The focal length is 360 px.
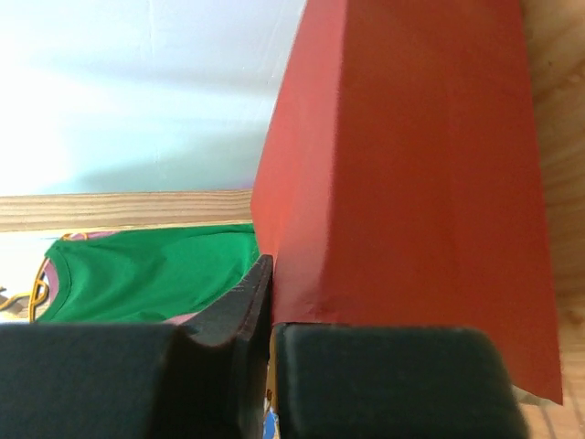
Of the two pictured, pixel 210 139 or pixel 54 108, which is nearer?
pixel 54 108

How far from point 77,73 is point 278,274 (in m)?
0.434

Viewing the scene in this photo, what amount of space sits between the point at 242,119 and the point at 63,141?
283mm

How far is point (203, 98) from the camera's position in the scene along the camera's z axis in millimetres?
501

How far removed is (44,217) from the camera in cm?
42.1

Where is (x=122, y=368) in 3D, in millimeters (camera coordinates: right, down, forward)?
(-14, 13, 30)

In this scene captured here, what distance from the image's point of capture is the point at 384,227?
4.35 inches

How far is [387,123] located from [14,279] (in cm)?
92.3

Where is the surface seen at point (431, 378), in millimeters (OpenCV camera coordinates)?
(12, 14, 30)

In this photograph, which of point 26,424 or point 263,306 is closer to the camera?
point 26,424

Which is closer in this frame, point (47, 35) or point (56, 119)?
point (47, 35)

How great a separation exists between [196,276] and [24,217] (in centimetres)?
38.0

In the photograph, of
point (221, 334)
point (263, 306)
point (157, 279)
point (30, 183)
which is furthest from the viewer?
point (157, 279)

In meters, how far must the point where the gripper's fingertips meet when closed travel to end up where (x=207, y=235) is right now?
0.672

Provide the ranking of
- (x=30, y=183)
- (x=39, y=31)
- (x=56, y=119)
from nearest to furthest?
(x=39, y=31) → (x=56, y=119) → (x=30, y=183)

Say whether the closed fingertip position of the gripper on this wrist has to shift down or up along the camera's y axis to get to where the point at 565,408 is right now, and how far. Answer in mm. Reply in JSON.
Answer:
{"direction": "down", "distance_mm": 98}

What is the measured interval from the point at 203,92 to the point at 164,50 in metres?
0.086

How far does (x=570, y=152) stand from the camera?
0.204m

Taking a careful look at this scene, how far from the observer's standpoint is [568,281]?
0.686 feet

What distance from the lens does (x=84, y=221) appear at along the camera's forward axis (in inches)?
16.95

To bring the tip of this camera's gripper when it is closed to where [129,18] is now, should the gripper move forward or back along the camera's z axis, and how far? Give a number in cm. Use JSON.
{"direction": "forward", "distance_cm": 21.3}

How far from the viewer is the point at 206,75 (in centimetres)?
45.7

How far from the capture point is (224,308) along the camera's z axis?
0.288 ft

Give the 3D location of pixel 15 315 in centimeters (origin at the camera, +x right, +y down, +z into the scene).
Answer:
(-56.5, 20.4, 72.4)

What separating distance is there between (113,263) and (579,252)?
2.667 ft

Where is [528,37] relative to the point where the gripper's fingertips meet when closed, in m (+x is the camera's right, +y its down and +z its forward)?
(0.159, -0.135, 0.076)

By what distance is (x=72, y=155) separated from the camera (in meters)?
0.594
